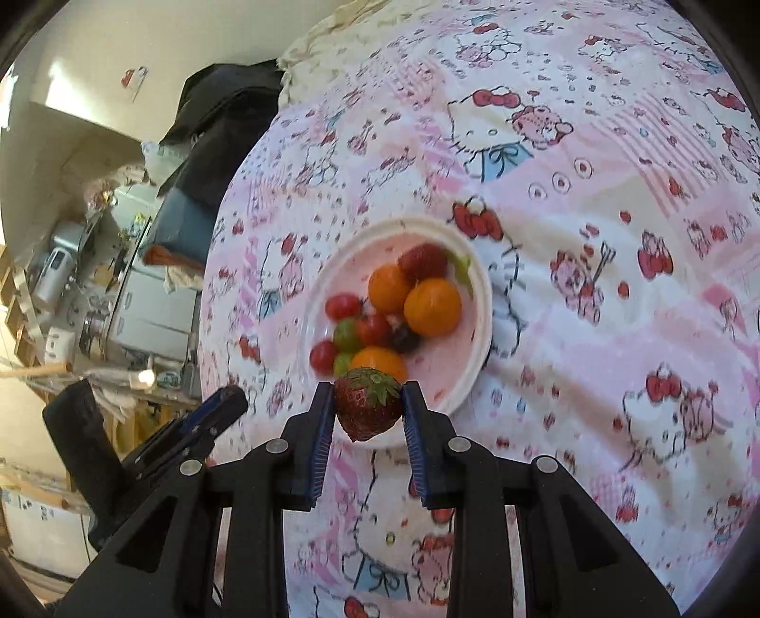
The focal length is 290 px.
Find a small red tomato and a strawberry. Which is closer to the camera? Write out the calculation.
Small red tomato: at (323, 355), depth ≈ 26.5 cm
Strawberry: at (368, 398), depth ≈ 11.1 cm
Comparison: 11.1 < 26.5
Answer: strawberry
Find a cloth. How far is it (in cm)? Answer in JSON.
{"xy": [611, 213], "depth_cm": 13.4}
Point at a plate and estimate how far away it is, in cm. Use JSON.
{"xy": [447, 365], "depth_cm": 20.7}
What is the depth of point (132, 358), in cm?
189.9
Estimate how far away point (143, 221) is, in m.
2.26
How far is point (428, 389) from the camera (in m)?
0.21
